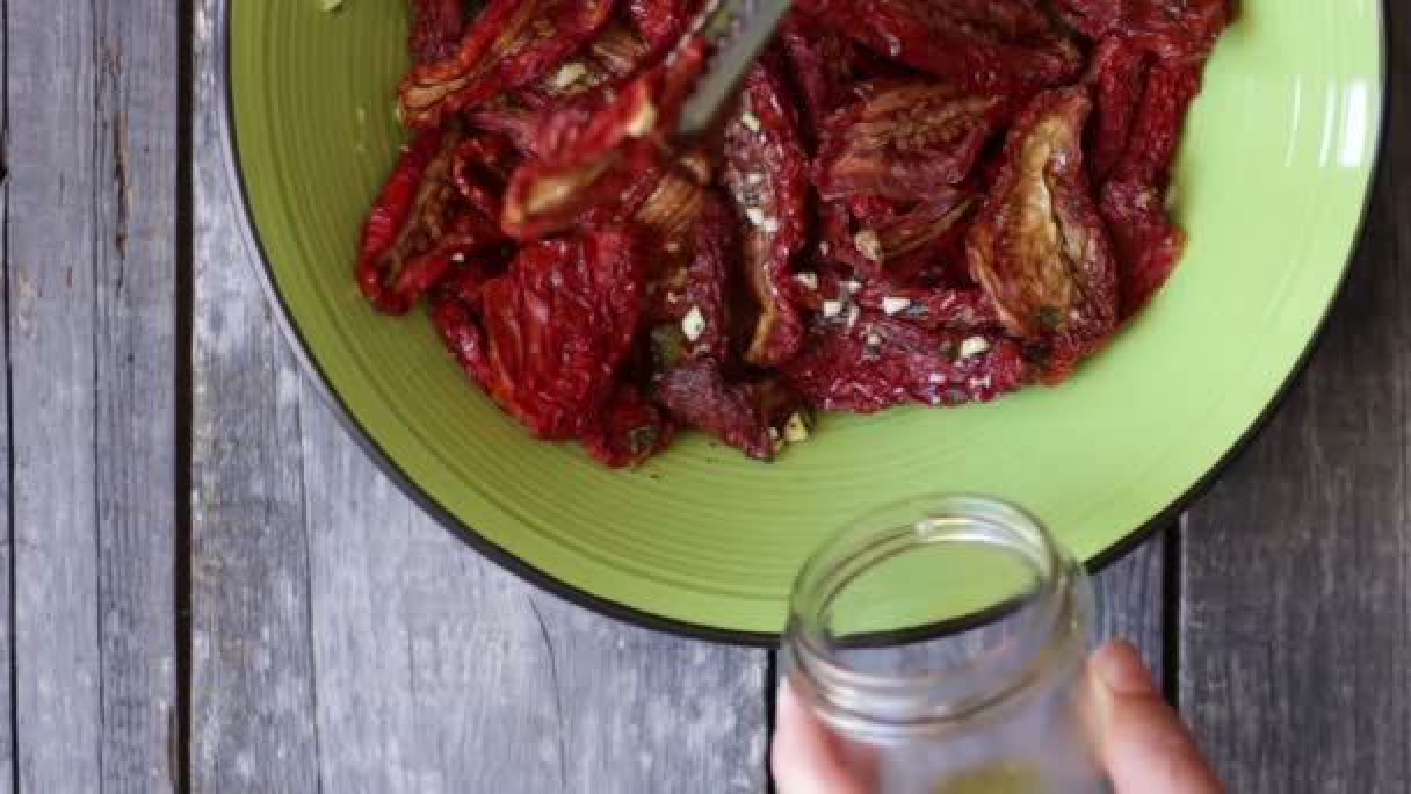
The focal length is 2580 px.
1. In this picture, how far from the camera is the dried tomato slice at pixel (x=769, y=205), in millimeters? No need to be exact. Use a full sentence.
Seen from the camera, the dried tomato slice at pixel (x=769, y=205) lies at a depth of 562 mm.
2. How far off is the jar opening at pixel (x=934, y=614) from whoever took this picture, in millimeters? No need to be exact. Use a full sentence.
The jar opening at pixel (x=934, y=614) appears at a camera distance of 514 mm.
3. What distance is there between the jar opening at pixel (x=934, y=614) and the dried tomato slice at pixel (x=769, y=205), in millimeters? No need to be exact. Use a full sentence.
In the real scene, the jar opening at pixel (x=934, y=614) and the dried tomato slice at pixel (x=769, y=205) are separated by 102 mm, point to point.
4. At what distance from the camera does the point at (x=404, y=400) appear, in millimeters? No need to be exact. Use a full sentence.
The depth of the point at (x=404, y=400) is 537 mm.
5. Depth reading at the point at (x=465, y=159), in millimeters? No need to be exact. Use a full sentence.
The point at (x=465, y=159) sits 562 mm from the camera.
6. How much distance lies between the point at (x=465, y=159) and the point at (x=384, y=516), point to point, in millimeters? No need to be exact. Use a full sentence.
The estimated distance from the point at (x=384, y=516) to the point at (x=465, y=159) is 99 mm.
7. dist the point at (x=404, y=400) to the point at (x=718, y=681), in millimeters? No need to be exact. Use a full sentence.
The distance separating the point at (x=404, y=400) and the point at (x=718, y=681) is roughly 119 mm.
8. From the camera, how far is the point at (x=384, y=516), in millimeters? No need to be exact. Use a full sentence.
From the lens, the point at (x=384, y=516) is about 615 mm away.
